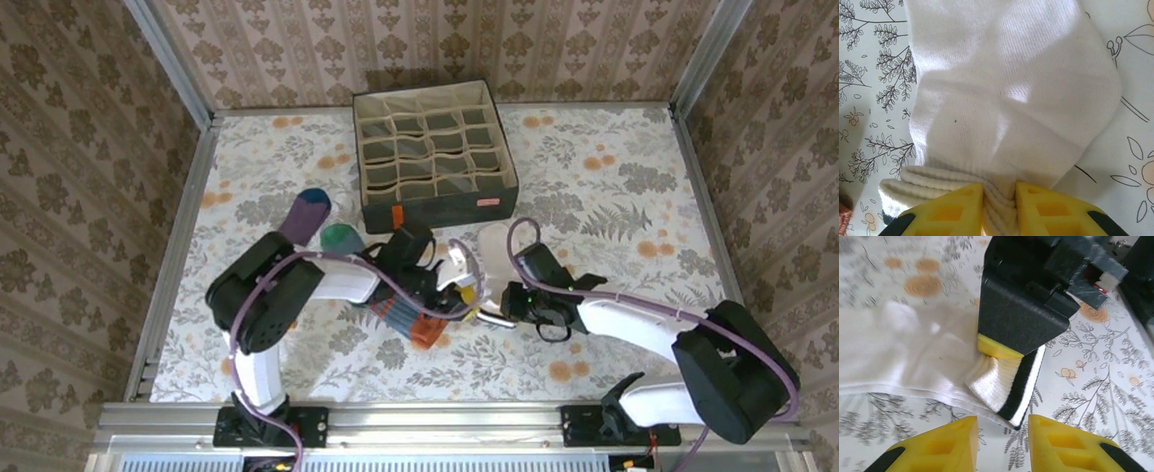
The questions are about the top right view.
**lateral/vertical alignment correction for the white sock located at (x=1006, y=98)
A rough figure will do.**
Right 0 cm / up 4 cm.

